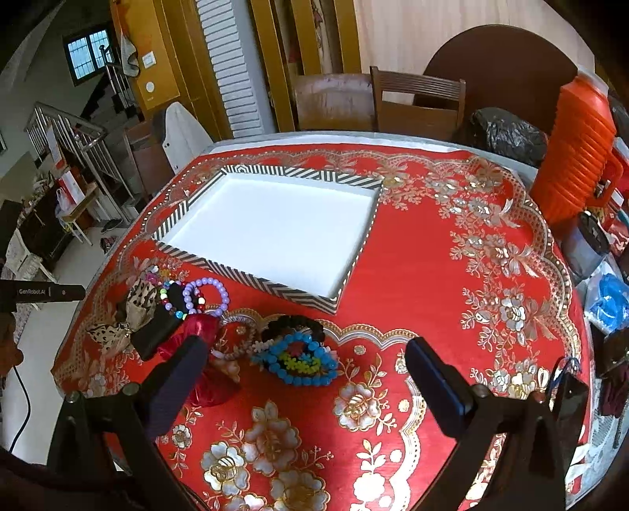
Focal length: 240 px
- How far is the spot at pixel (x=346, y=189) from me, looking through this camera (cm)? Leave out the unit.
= 38.8
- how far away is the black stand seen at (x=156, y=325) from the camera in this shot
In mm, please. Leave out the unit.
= 255
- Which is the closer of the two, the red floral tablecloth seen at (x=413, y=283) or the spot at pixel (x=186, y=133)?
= red floral tablecloth seen at (x=413, y=283)
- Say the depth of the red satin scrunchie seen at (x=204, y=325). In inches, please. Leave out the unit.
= 9.7
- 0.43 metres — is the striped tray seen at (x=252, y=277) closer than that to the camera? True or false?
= True
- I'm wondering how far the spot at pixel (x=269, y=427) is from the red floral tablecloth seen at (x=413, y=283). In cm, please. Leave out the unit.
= 23.0
